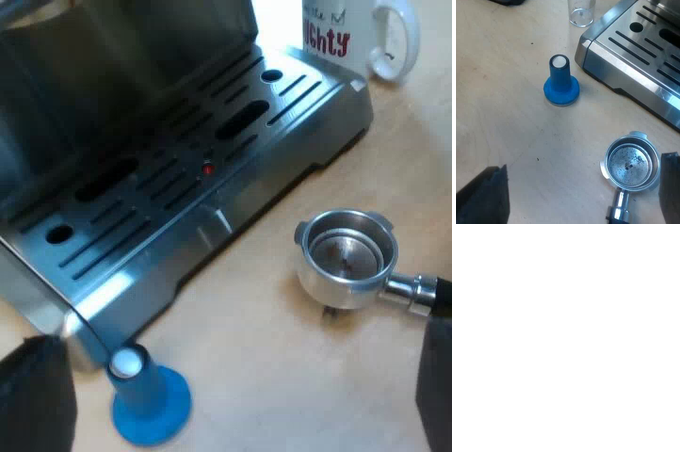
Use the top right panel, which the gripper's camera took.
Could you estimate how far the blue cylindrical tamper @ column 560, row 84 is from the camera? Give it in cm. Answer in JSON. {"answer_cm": 38.2}
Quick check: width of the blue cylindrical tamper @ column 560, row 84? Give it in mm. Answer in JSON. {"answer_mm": 43}
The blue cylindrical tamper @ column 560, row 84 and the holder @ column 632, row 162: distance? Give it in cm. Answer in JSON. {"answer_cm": 13.8}
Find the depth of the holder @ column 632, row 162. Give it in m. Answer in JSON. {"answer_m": 0.323}
